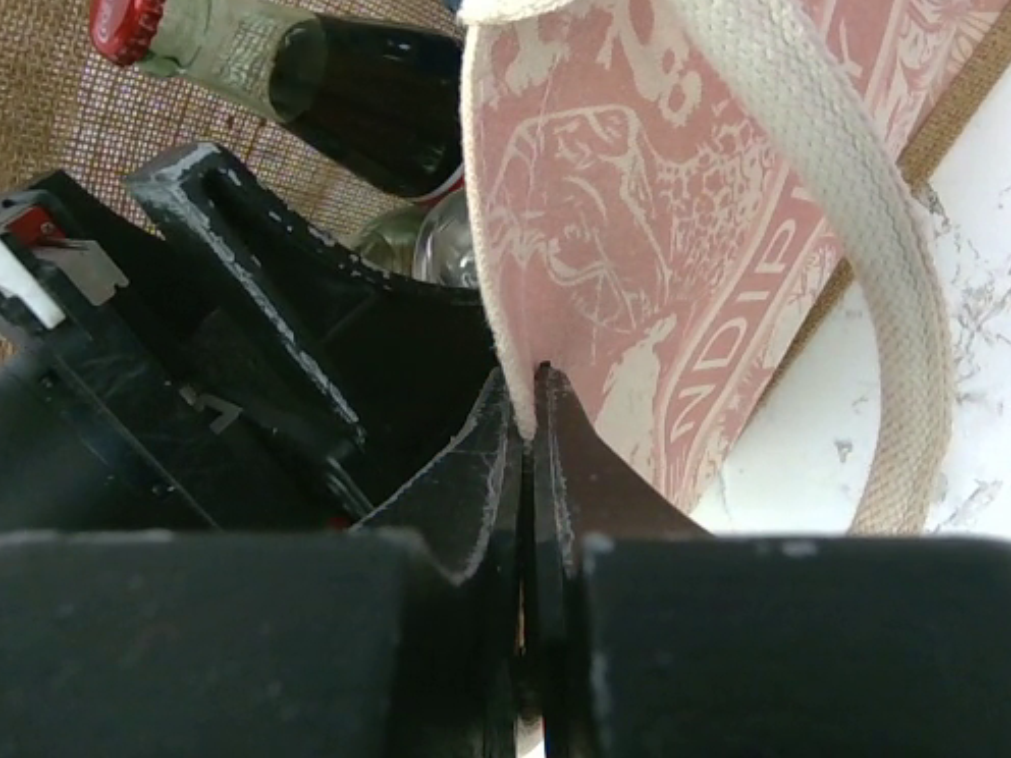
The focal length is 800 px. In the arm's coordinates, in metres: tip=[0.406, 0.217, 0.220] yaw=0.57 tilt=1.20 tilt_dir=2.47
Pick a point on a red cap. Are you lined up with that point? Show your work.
Red cap: pixel (127, 3)
Going straight down, the gripper lands at: (870, 417)
Gap right in the image: about -0.079 m
Gap up in the image: about 0.088 m
Image right, in the arm's axes = (cos(yaw), sin(yaw)) = (cos(0.57), sin(0.57)) = (0.842, 0.540)
Image up, in the arm's axes = (-sin(yaw), cos(yaw)) = (-0.540, 0.842)
Move = gap right * image right + gap up * image up = -0.079 * (0.842, 0.540) + 0.088 * (-0.540, 0.842) = (-0.114, 0.031) m
Target = tip + move = (0.406, 0.217) + (-0.114, 0.031) = (0.292, 0.248) m
Length of the move = sqrt((-0.114)^2 + 0.031^2) = 0.118 m
Lined up (within 0.02 m)? 0.118 >= 0.02, so no
